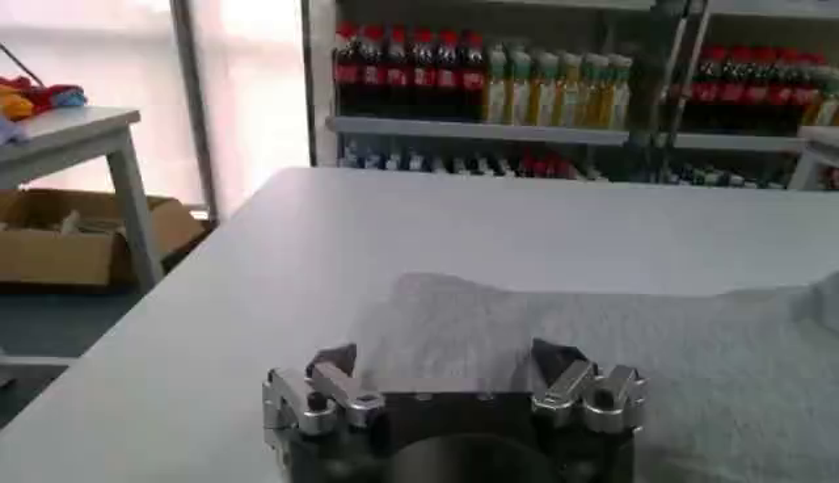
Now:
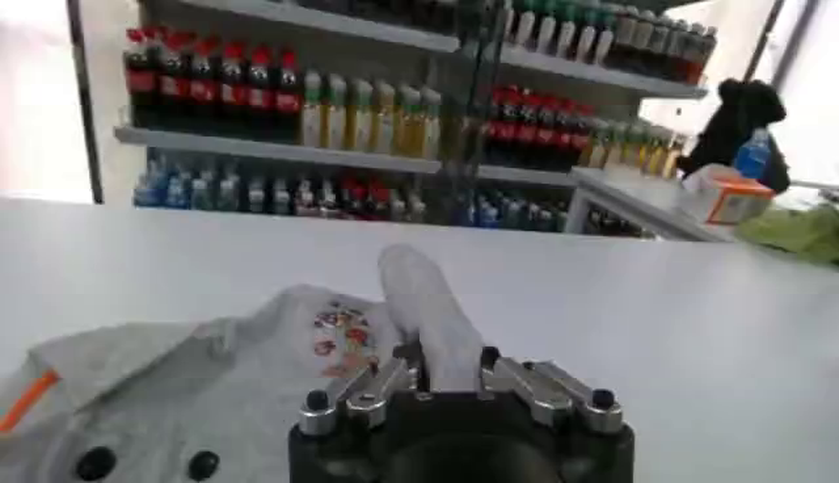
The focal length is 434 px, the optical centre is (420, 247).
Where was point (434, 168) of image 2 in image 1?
[621, 139]
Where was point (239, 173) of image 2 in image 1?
[423, 154]
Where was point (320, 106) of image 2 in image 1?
[504, 82]
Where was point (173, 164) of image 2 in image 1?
[365, 149]
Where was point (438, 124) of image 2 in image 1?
[627, 91]
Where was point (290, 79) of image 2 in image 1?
[477, 57]
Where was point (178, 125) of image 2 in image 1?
[376, 111]
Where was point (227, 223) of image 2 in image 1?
[496, 184]
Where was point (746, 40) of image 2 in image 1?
out of view
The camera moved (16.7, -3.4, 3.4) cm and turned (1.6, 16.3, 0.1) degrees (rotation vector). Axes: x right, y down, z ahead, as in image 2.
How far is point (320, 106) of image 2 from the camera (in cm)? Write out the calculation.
Same point in image 1: (504, 82)
Lens distortion: small
Corrected for the turn = (504, 82) rotated by (-1.6, -16.3, -0.1) degrees = (379, 98)
Parallax in x = 379 - 320 = 59 px
Pixels from centre = 379 - 420 = -41 px
Depth = (focal length * move right - pixels from centre * move ahead) / parallax = (434 * 16.7 - (-41) * 3.4) / 59 = (7247.8 - (-139.4)) / 59 = 7387.2 / 59 = 125.2 cm
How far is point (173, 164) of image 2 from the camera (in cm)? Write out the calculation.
Same point in image 1: (365, 149)
Lens distortion: small
Corrected for the turn = (365, 149) rotated by (-1.6, -16.3, -0.1) degrees = (232, 155)
Parallax in x = 232 - 173 = 59 px
Pixels from centre = 232 - 420 = -188 px
Depth = (focal length * move right - pixels from centre * move ahead) / parallax = (434 * 16.7 - (-188) * 3.4) / 59 = (7247.8 - (-639.2)) / 59 = 7887 / 59 = 133.7 cm
